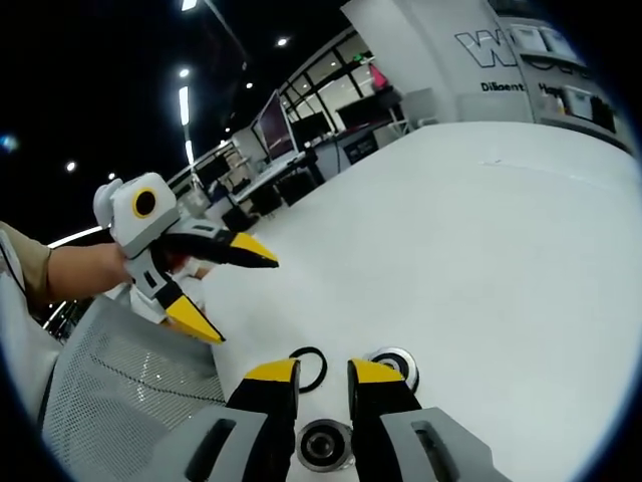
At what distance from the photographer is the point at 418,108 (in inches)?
64.90

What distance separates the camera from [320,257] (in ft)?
1.029

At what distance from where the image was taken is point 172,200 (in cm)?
17.1

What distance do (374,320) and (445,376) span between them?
86 mm

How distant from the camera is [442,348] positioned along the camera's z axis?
133 millimetres

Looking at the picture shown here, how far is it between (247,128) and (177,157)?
179.5 cm

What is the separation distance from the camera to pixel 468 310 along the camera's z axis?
145 mm

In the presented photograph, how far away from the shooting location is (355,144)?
6.017ft

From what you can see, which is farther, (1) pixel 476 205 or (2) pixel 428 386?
(1) pixel 476 205

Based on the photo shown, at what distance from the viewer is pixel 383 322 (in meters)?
0.181

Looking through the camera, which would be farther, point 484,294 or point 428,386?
point 484,294

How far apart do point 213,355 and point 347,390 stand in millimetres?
209

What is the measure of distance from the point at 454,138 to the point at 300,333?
2.364ft

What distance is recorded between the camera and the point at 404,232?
0.270 meters

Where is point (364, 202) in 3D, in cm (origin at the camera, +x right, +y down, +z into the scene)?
(7.9, -10.2, 40.1)

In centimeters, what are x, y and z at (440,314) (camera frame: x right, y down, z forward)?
(10.0, 5.2, 15.7)

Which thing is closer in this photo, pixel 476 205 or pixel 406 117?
pixel 476 205

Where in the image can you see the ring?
[308, 367]
